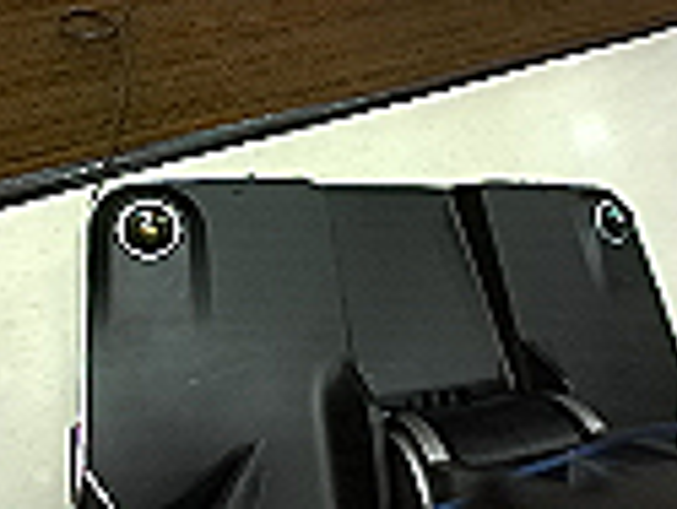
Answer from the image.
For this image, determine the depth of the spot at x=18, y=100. ~68.9 centimeters.
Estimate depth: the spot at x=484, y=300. ~55.9 centimeters.
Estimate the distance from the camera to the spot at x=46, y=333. ~63.1 centimeters.
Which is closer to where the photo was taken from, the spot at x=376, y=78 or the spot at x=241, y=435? The spot at x=241, y=435.
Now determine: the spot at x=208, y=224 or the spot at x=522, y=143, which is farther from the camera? The spot at x=522, y=143.
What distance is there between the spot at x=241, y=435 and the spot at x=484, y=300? ~30.9 centimeters.
